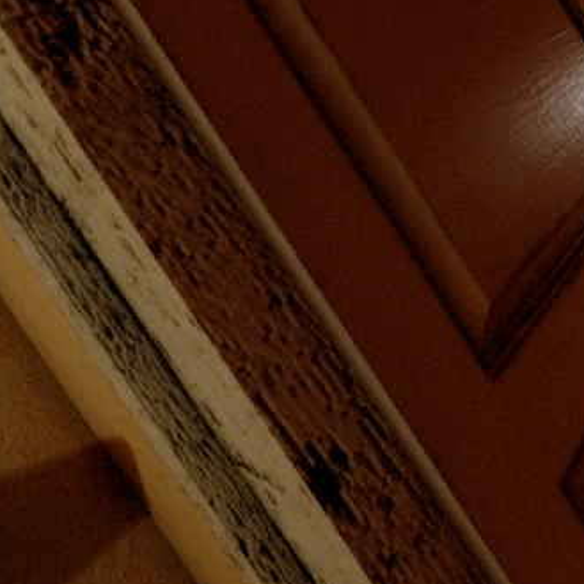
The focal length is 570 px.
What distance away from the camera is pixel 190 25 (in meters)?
0.60

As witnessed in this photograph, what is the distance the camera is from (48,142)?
590 mm

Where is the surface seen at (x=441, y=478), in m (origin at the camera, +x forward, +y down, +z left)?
(0.62, 0.19, -0.16)

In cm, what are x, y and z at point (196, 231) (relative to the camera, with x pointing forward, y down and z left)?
(58, -6, 9)

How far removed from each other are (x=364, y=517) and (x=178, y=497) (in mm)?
429

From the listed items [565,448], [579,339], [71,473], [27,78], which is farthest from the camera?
[71,473]

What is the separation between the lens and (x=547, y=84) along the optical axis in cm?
94

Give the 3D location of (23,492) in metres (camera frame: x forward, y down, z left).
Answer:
(1.06, 0.33, 0.44)

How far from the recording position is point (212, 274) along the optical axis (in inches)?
22.8

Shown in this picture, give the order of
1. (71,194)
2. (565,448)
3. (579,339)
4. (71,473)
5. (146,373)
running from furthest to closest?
1. (71,473)
2. (579,339)
3. (565,448)
4. (146,373)
5. (71,194)

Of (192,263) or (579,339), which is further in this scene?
(579,339)

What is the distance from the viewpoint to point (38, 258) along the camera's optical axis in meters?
0.66

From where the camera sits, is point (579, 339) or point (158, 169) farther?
point (579, 339)

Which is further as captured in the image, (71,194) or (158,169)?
(71,194)

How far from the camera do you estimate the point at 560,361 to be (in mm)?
763

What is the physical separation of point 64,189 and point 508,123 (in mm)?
645

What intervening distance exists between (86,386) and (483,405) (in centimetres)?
64

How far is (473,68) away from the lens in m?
0.84

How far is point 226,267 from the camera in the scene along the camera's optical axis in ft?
1.93

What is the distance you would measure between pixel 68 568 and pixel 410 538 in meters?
0.70

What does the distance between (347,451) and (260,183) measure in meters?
0.29

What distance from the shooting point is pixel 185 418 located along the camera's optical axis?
2.24 feet

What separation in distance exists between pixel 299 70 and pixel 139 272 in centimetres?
31
